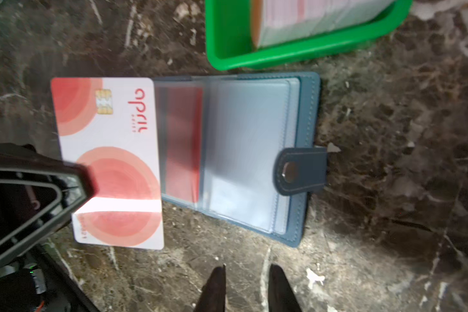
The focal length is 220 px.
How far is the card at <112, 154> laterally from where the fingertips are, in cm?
6.3 cm left
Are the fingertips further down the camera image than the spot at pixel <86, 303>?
no
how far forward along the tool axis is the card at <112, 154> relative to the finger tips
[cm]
2.8 cm
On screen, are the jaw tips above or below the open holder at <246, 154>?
below
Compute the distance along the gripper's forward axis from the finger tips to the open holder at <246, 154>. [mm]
75 mm
